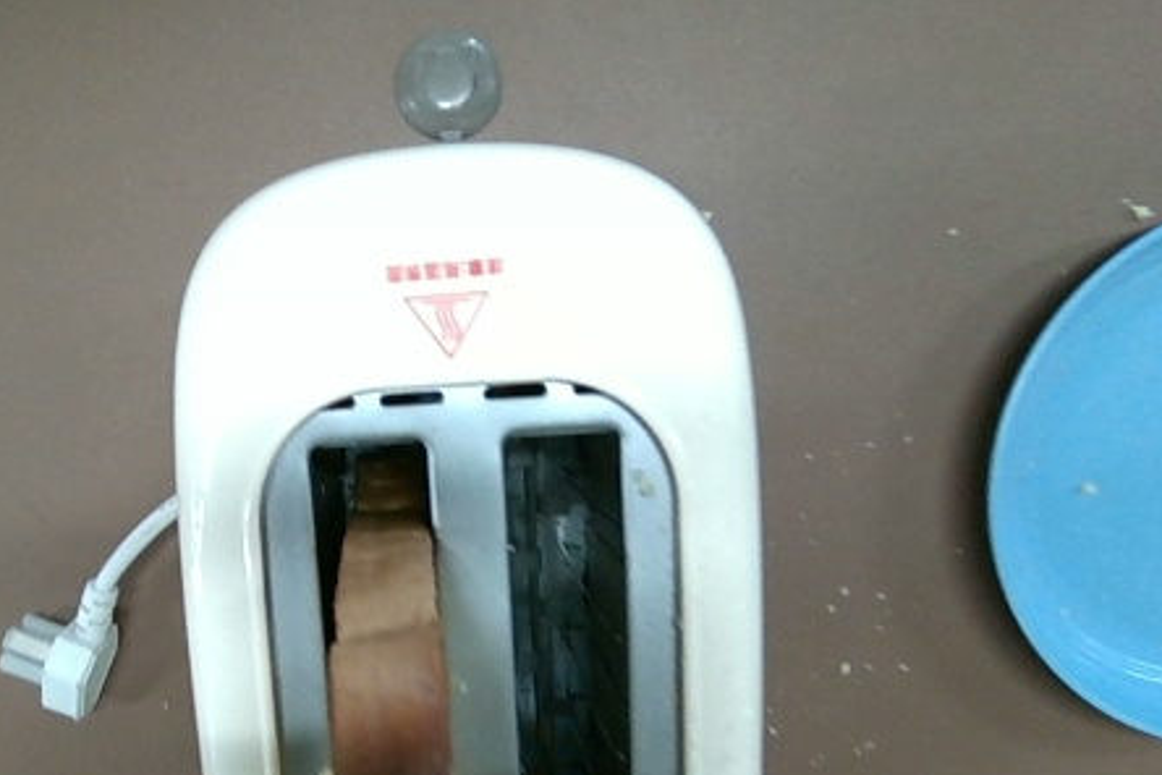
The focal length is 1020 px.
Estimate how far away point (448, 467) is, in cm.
21.9
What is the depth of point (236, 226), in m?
0.212
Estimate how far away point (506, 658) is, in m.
0.226
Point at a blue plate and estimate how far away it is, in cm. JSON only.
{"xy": [1131, 435], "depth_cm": 36.7}
